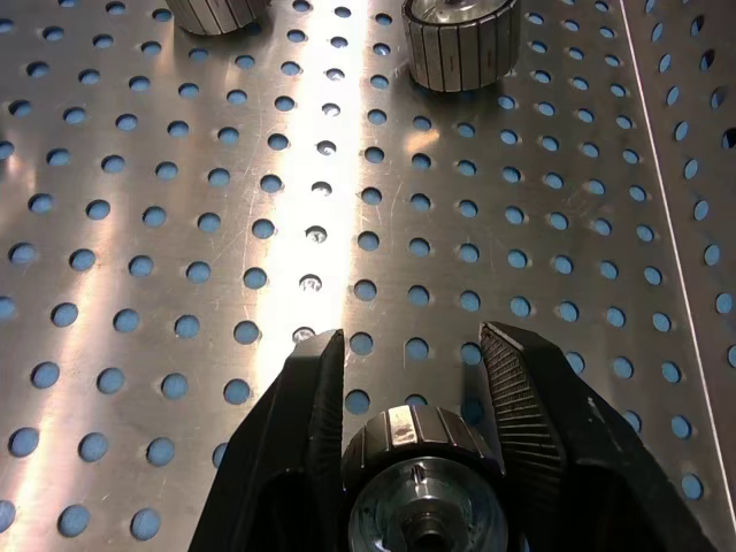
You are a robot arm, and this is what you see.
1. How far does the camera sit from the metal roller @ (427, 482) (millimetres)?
84 millimetres
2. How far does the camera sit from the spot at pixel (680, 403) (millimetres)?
129 millimetres
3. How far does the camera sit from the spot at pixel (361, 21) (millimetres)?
181 millimetres
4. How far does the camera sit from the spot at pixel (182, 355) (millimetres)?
126 millimetres
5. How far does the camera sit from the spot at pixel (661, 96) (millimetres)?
165 millimetres
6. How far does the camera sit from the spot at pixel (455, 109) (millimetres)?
168 millimetres
